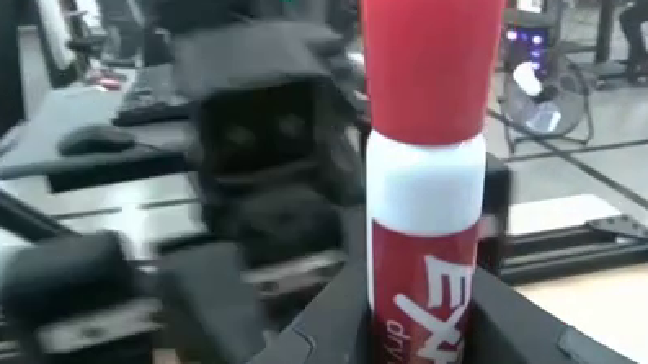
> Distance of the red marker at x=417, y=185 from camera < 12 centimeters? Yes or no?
yes
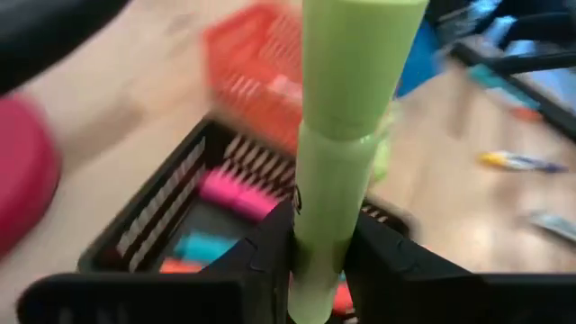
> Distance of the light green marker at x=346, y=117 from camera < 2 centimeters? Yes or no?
no
